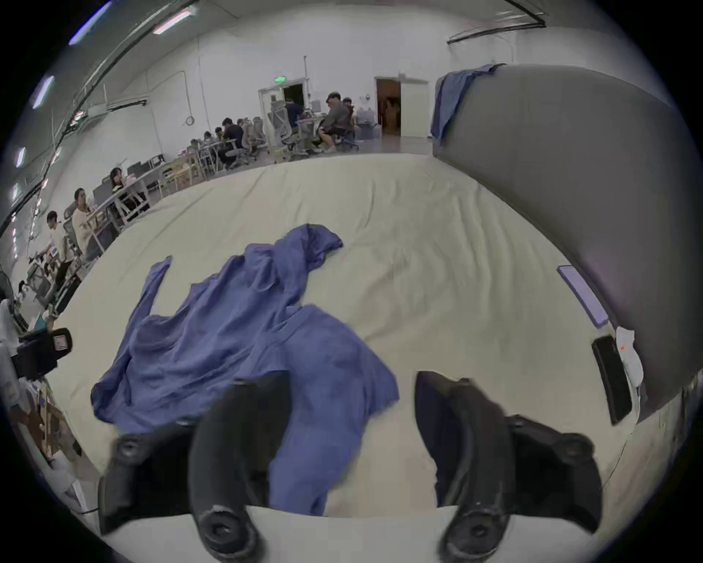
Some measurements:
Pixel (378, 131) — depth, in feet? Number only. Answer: 15.8
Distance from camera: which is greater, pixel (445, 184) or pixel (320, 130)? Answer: pixel (320, 130)
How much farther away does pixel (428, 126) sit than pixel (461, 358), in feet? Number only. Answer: 16.8
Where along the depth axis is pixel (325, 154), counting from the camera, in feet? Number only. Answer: 11.8
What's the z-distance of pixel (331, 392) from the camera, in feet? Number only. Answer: 0.7
